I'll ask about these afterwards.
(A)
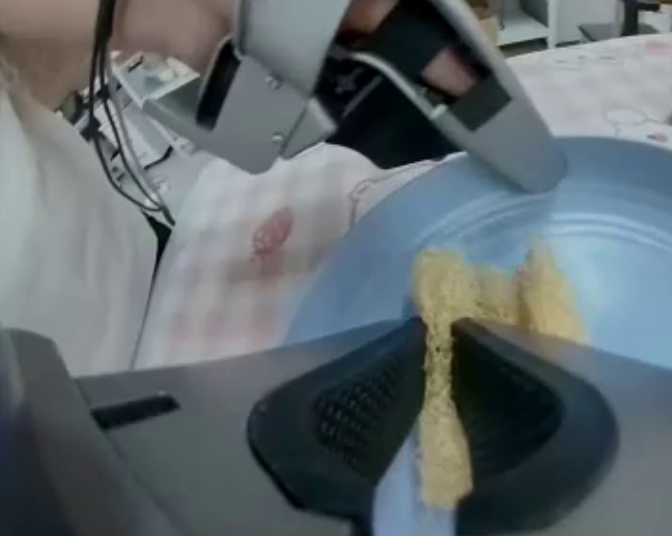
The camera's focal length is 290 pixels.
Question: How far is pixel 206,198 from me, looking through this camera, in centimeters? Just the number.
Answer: 30.1

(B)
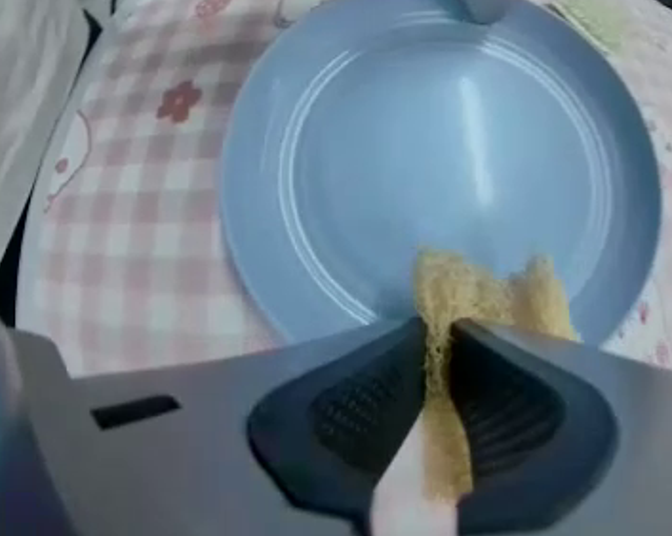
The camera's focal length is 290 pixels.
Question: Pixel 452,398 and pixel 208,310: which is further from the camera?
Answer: pixel 208,310

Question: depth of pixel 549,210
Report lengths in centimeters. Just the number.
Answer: 13.3

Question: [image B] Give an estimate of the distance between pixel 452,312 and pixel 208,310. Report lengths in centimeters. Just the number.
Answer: 12.7

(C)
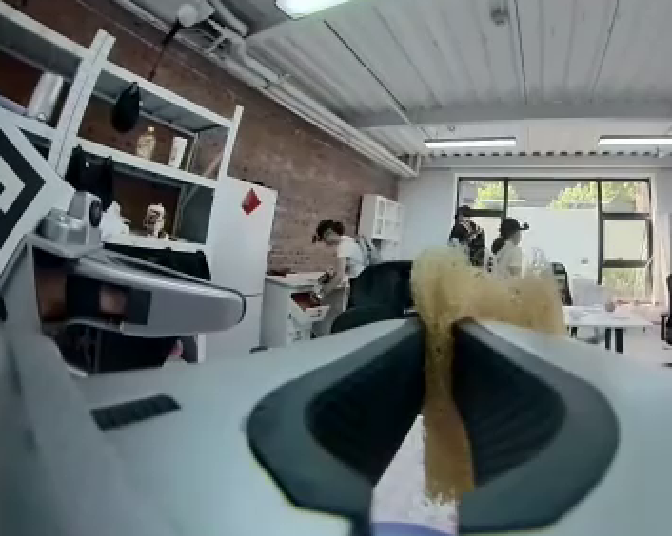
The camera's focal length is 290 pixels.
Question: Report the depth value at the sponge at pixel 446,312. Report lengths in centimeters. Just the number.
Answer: 10.4

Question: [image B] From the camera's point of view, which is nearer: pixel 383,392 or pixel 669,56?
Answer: pixel 383,392

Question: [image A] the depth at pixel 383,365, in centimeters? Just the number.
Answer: 7.1

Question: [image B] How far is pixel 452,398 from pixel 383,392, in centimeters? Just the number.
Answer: 4.3

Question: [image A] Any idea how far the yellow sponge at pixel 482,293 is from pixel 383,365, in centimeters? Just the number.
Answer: 4.9

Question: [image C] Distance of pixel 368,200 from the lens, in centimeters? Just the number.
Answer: 438.4

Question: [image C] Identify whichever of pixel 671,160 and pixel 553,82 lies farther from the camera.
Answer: pixel 671,160

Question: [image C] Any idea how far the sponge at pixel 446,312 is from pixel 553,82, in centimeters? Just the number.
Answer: 307.6

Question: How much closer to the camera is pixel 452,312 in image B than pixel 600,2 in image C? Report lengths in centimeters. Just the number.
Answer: 62.7

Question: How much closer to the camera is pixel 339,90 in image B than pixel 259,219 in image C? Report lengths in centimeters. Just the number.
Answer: 217.6

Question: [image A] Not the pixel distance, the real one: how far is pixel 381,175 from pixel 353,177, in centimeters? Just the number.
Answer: 2.5

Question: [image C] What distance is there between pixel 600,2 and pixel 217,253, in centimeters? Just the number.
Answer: 316.6

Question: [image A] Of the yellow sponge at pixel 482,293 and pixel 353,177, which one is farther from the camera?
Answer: pixel 353,177

